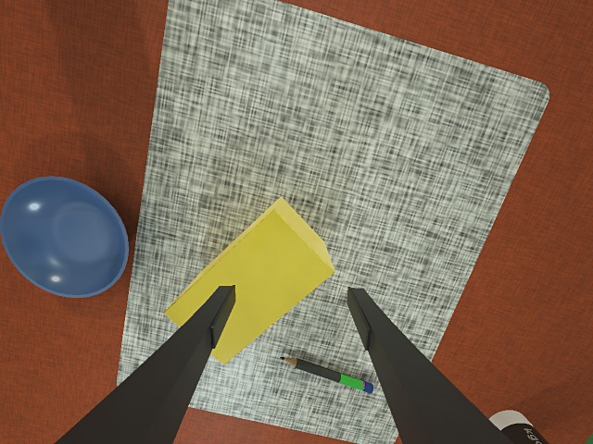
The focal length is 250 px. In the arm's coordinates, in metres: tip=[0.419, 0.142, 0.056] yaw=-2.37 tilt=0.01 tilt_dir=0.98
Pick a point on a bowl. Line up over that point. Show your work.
Bowl: at (64, 237)
Where the gripper would land: (292, 263)
Error right in the picture ≈ -0.224 m
Error up in the picture ≈ -0.007 m (measured parallel to the ground, though from here the point appears above the landing spot)
Picture right, in the arm's axes = (cos(yaw), sin(yaw)) = (cos(-2.37), sin(-2.37)) = (-0.717, -0.697)
Picture up, in the arm's axes = (-sin(yaw), cos(yaw)) = (0.697, -0.717)
Move = error right * picture right + error up * picture up = -0.224 * (-0.717, -0.697) + (-0.007) * (0.697, -0.717) = (0.156, 0.161) m
Goal = tip + move = (0.419, 0.142) + (0.156, 0.161) = (0.575, 0.303) m
Length of the move = sqrt(0.156^2 + 0.161^2) = 0.224 m
Lined up before moving (within 0.02 m)? 0.224 >= 0.02, so no
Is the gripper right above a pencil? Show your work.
Pencil: at (330, 374)
Where the gripper would land: (292, 263)
Error right in the picture ≈ 0.043 m
Error up in the picture ≈ -0.154 m
Picture right, in the arm's axes = (cos(yaw), sin(yaw)) = (cos(-2.37), sin(-2.37)) = (-0.717, -0.697)
Picture up, in the arm's axes = (-sin(yaw), cos(yaw)) = (0.697, -0.717)
Move = error right * picture right + error up * picture up = 0.043 * (-0.717, -0.697) + (-0.154) * (0.697, -0.717) = (-0.138, 0.080) m
Goal = tip + move = (0.419, 0.142) + (-0.138, 0.080) = (0.281, 0.222) m
Length of the move = sqrt((-0.138)^2 + 0.080^2) = 0.160 m
Lined up (within 0.02 m)? 0.160 >= 0.02, so no
